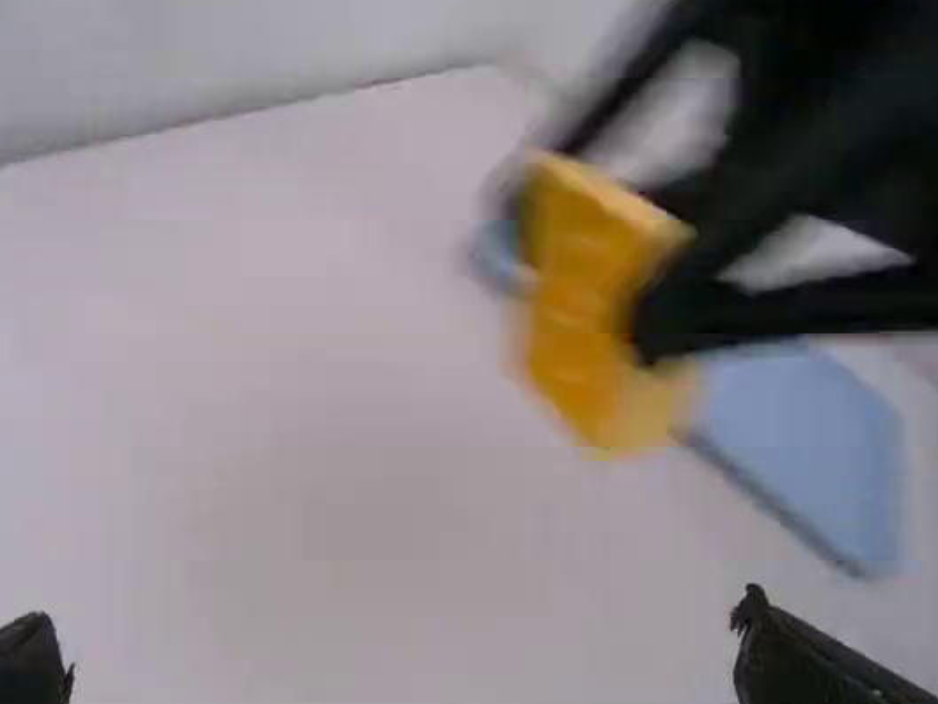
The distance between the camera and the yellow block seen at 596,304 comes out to 0.11 m.
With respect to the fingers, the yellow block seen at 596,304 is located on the right.
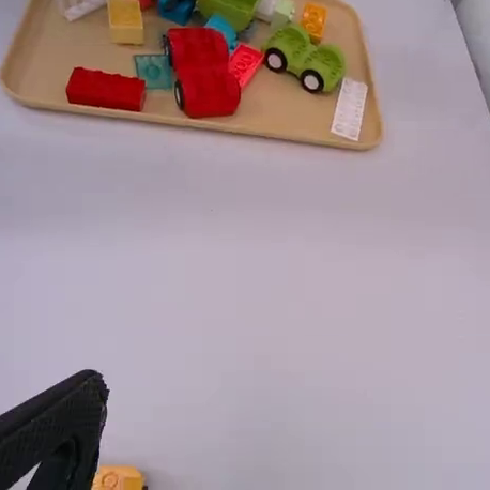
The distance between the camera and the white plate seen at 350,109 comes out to 0.48 m.
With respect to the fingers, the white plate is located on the right.
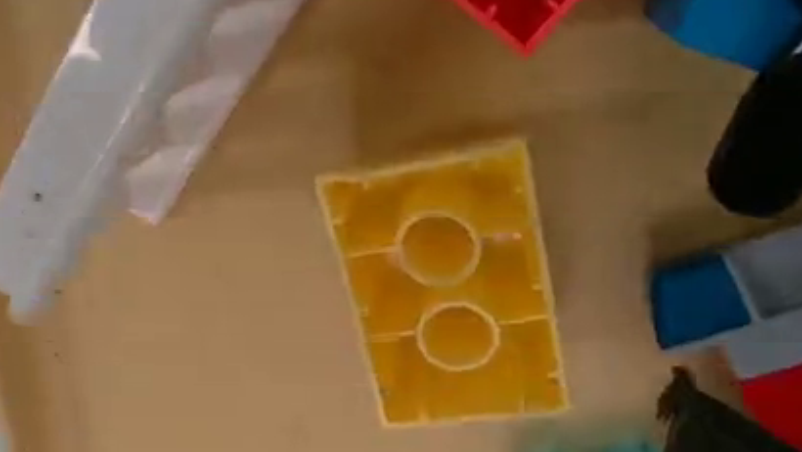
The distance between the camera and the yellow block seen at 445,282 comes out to 0.12 m.
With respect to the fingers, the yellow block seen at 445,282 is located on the right.
